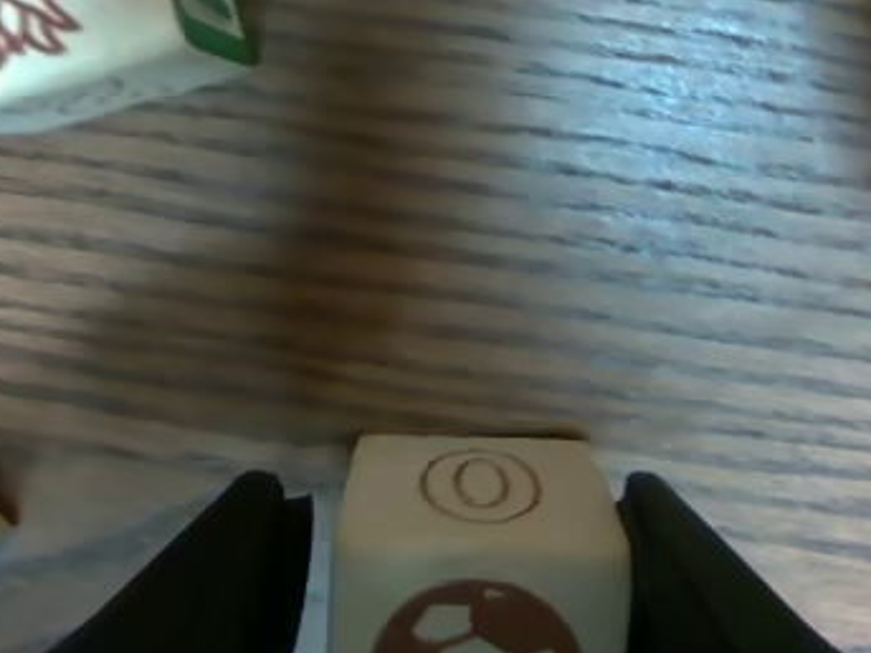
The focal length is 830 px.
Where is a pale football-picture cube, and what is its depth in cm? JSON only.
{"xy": [482, 553], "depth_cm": 7.8}
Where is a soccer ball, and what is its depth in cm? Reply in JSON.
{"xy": [474, 634], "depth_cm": 7.7}
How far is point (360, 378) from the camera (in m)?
0.110
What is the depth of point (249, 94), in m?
0.106
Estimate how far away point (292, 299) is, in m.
0.109
